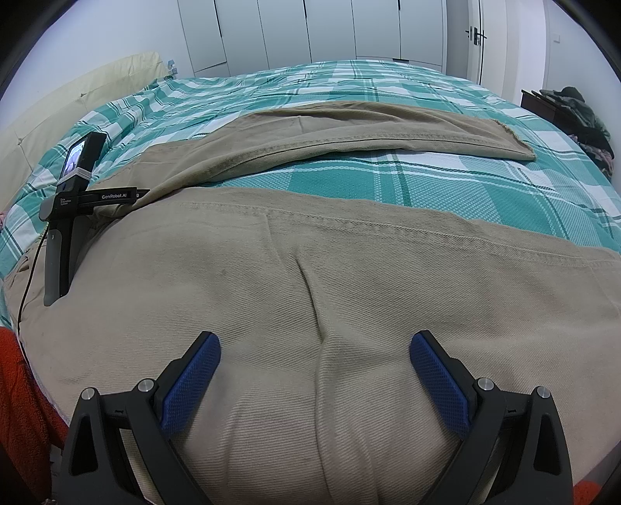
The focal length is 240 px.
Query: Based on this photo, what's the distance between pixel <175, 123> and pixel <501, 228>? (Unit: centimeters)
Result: 75.5 cm
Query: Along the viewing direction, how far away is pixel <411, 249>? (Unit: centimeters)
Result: 13.6 cm
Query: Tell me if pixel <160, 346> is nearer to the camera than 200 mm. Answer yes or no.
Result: Yes
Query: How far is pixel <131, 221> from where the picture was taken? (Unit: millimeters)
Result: 197 mm
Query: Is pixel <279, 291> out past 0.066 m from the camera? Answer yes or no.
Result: Yes
